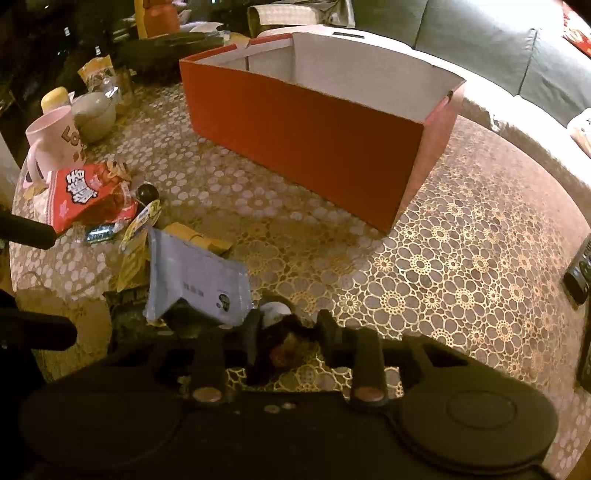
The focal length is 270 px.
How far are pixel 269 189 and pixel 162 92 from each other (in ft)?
1.342

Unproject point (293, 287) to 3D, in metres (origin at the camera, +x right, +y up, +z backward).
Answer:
(0.003, -0.026, -0.195)

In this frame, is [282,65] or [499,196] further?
[282,65]

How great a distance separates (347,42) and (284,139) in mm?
227

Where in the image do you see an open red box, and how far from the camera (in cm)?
[307,144], 20.7 cm

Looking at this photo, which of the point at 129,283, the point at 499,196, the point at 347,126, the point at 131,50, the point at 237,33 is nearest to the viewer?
the point at 129,283

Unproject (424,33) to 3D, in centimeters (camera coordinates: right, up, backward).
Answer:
(72.2, 117.2, -99.0)

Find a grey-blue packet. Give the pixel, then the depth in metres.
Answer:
(196, 281), 0.140 metres

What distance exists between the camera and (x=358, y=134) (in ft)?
0.550

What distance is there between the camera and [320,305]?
0.187 meters

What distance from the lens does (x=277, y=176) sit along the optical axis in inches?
10.54

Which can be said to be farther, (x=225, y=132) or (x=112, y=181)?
(x=225, y=132)

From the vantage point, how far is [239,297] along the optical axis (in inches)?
6.08

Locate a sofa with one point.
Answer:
(480, 44)

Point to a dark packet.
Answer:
(284, 343)

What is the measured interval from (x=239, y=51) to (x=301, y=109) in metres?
0.203

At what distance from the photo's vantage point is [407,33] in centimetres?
106.1

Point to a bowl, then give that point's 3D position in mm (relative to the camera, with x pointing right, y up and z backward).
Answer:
[94,115], at (-299, 208, -303)

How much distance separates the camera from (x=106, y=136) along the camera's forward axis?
0.356 metres

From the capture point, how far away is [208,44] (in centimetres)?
40.3

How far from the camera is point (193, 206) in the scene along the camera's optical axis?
0.244m

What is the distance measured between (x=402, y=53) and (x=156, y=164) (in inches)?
13.29

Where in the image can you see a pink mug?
[55,140]
